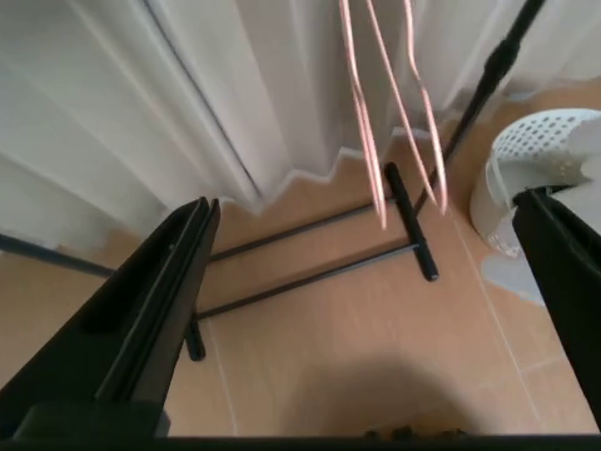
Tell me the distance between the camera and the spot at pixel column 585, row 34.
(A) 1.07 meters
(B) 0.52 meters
A

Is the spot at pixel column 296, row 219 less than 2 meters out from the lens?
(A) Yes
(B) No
A

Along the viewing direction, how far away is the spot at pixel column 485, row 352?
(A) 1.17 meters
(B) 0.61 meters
A

